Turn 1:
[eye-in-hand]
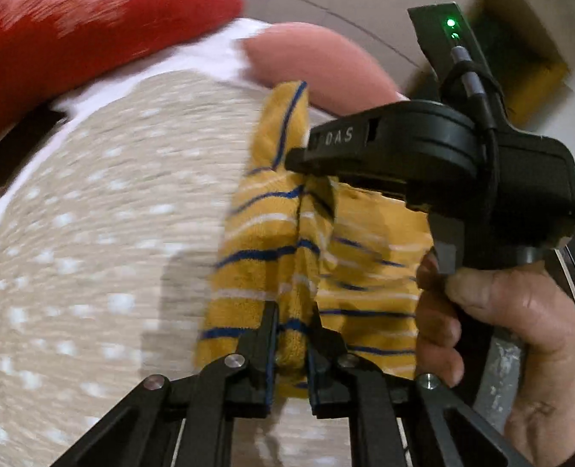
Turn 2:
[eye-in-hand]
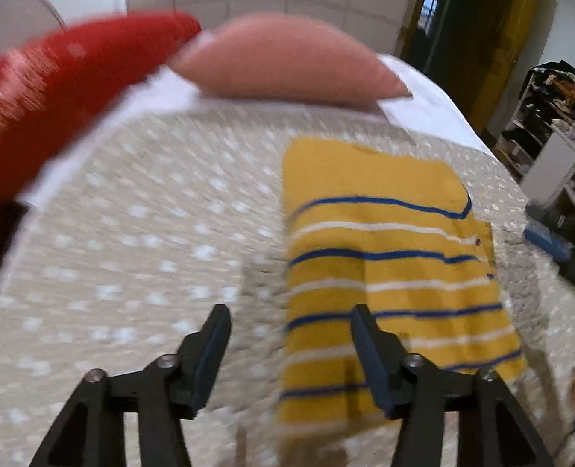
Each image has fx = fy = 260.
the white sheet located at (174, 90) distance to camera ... 46.8 cm
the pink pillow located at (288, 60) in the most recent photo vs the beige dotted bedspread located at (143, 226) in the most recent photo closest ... the beige dotted bedspread
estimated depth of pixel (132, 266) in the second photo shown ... 20.9 cm
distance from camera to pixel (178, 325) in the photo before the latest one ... 17.0 cm
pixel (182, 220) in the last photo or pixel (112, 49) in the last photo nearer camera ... pixel (182, 220) in the last photo
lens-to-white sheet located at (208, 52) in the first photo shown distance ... 50.4 cm
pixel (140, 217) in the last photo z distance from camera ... 24.5 cm
